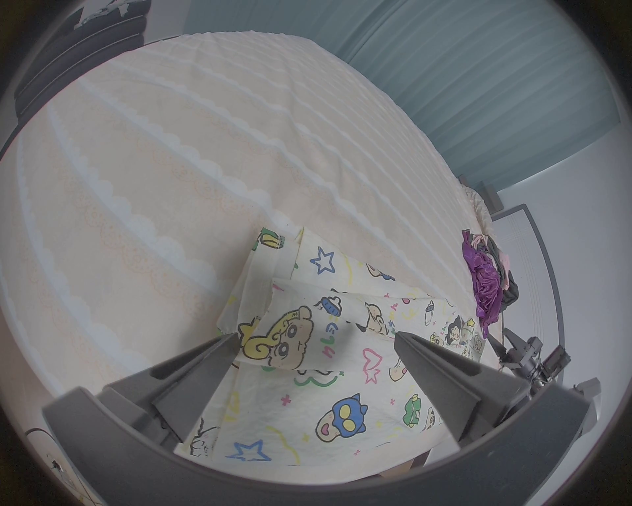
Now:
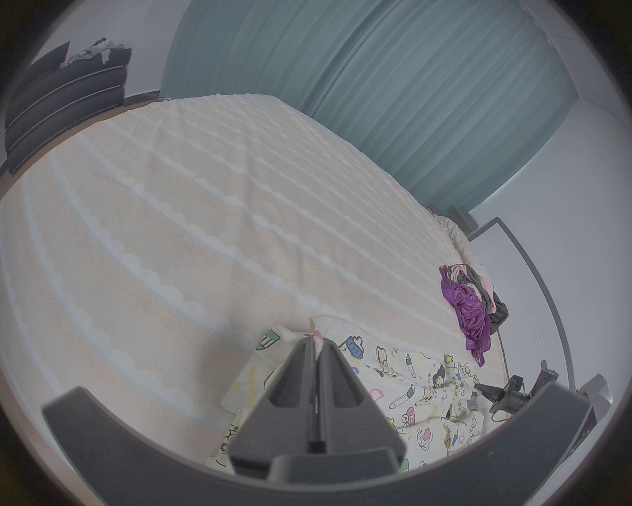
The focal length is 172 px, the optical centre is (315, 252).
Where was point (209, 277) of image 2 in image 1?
[251, 160]
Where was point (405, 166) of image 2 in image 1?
[439, 130]
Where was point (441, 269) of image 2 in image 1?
[464, 232]
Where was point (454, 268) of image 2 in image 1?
[475, 237]
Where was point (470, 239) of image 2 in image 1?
[493, 219]
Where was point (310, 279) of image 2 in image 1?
[349, 187]
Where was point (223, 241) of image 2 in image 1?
[267, 135]
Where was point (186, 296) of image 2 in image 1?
[226, 171]
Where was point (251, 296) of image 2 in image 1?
[292, 184]
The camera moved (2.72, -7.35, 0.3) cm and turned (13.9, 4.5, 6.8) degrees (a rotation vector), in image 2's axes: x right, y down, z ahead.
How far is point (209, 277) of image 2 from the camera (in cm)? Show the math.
Same point in image 1: (251, 160)
Lens distortion: too large to triangulate
Estimated depth ≈ 16.7 cm
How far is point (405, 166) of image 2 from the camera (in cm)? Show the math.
Same point in image 1: (439, 130)
Lens distortion: too large to triangulate
Estimated depth ≈ 124.4 cm
